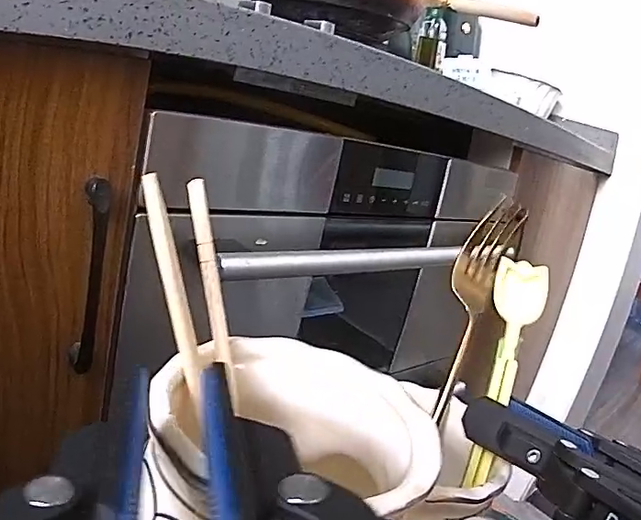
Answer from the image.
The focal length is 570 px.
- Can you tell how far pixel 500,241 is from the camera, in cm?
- 27.8 cm
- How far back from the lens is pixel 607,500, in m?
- 0.144 m
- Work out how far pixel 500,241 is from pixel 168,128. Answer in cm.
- 24.8 cm
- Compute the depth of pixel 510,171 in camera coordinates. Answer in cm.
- 79.6 cm
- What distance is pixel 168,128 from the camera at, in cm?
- 39.4 cm
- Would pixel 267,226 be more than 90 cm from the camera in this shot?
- nope
